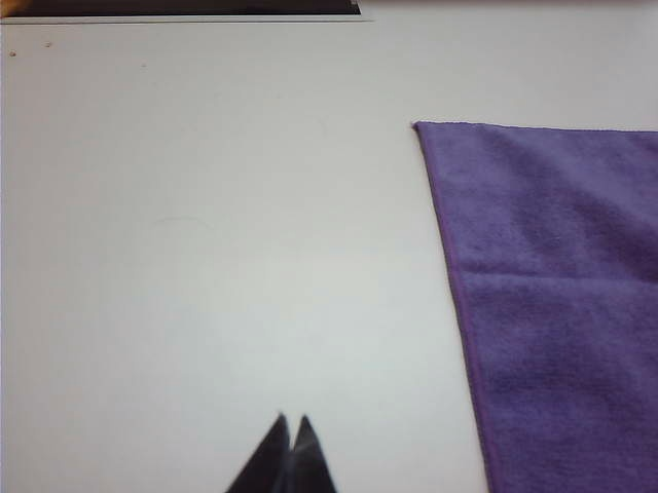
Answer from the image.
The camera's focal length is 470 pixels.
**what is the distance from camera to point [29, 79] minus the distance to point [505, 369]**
I'd say 171 mm.

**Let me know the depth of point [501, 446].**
Looks like 177 mm.

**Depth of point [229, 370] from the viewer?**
Estimated at 196 mm.

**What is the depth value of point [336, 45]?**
Around 428 mm.

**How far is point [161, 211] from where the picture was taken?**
About 265 mm from the camera.

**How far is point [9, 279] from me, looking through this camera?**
Depth: 228 mm.

